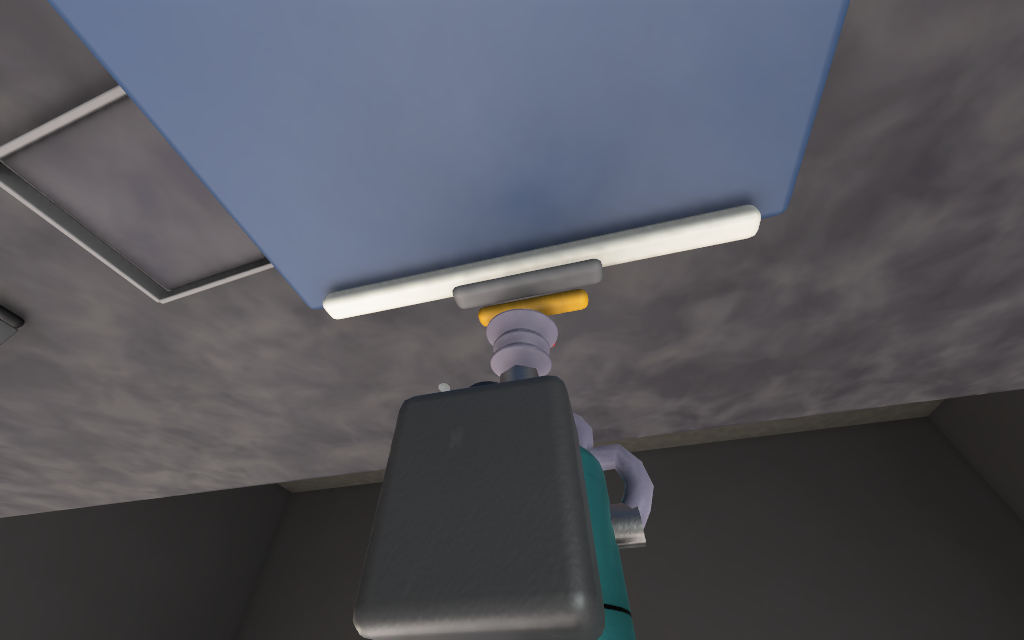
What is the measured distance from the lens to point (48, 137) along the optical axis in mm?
154

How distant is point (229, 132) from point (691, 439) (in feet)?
7.04

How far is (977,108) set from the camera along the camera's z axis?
15.6 centimetres

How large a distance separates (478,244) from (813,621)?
6.700 feet

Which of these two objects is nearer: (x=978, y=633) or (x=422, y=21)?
(x=422, y=21)

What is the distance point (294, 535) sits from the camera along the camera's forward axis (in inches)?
82.77

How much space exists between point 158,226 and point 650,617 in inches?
76.89

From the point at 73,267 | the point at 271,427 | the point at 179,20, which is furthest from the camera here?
the point at 271,427

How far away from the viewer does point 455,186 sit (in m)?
0.11

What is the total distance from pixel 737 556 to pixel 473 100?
2.05 meters

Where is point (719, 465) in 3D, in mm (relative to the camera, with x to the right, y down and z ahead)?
(1015, 712, 1832)

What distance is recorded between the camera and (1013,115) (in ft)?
0.52

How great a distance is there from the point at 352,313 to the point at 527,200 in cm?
7.5

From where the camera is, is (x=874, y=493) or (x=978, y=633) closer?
(x=978, y=633)

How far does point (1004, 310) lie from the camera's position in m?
0.24

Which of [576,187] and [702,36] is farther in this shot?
[576,187]

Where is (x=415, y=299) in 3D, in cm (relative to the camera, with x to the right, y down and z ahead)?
(-3.4, -0.7, 13.3)

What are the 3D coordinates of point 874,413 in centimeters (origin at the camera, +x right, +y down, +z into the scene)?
(168.5, 43.5, 174.0)

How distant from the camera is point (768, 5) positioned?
0.08 m

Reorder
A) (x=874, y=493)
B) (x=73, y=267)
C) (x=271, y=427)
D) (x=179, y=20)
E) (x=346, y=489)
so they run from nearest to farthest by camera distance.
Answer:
(x=179, y=20), (x=73, y=267), (x=271, y=427), (x=874, y=493), (x=346, y=489)

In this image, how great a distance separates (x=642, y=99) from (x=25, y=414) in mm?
501

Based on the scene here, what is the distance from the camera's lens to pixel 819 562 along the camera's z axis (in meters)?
1.50

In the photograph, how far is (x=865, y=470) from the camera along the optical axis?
5.495 feet
